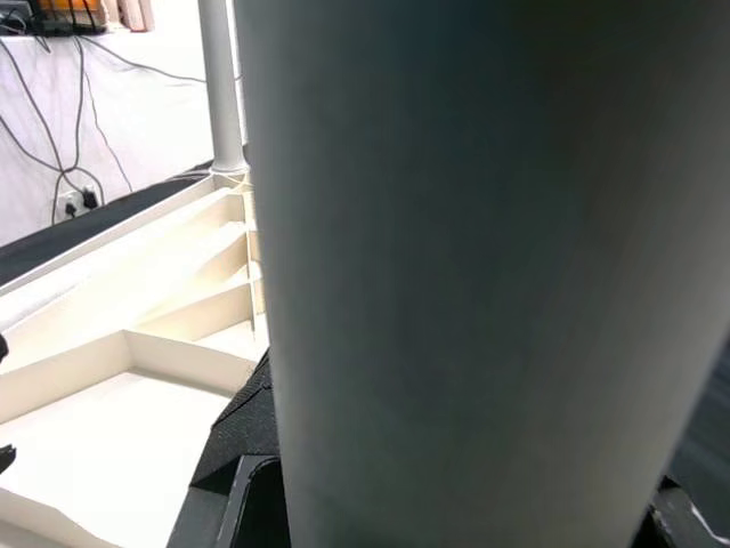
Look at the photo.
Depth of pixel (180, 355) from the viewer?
The depth is 29.4 centimetres.
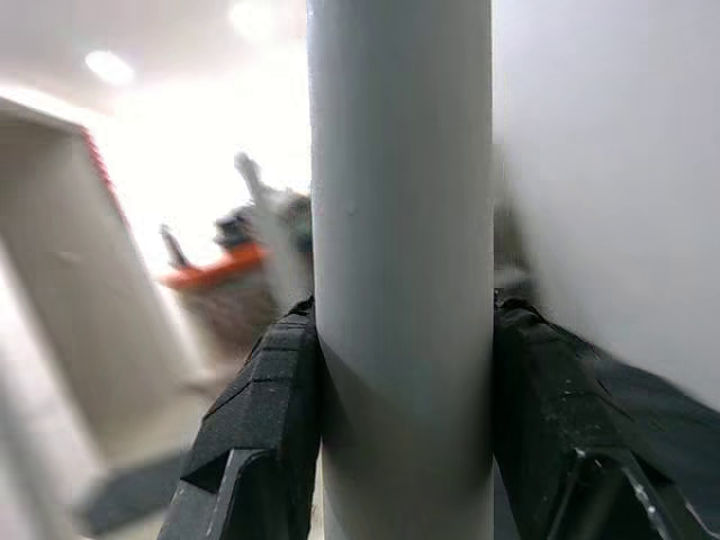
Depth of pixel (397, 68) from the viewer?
The depth is 6.6 centimetres.
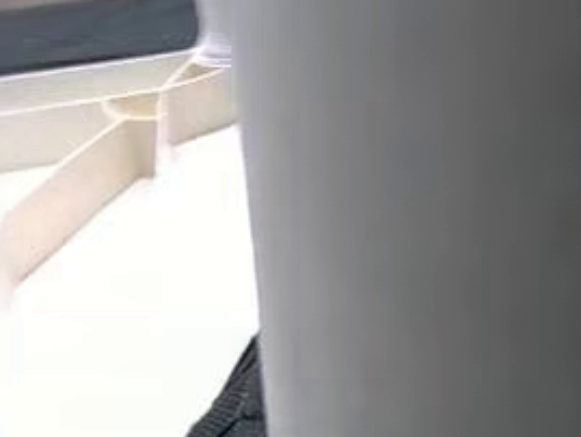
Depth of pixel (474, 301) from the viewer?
The depth is 4.7 centimetres.
